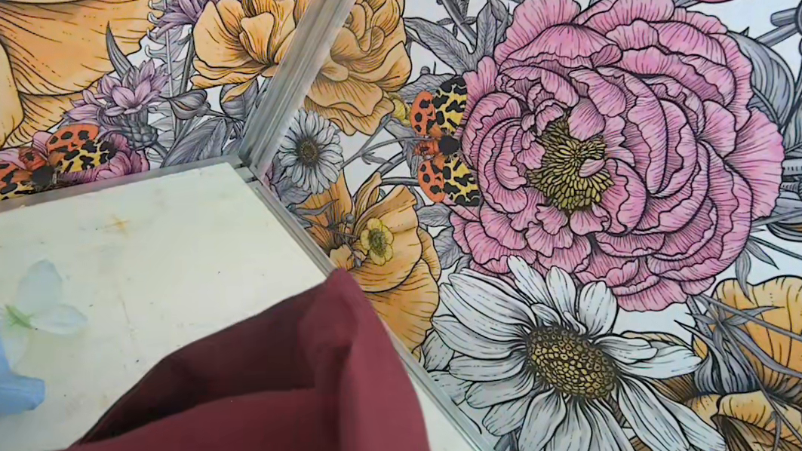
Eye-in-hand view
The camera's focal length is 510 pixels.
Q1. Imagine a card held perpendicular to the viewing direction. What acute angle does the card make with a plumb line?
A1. 31°.

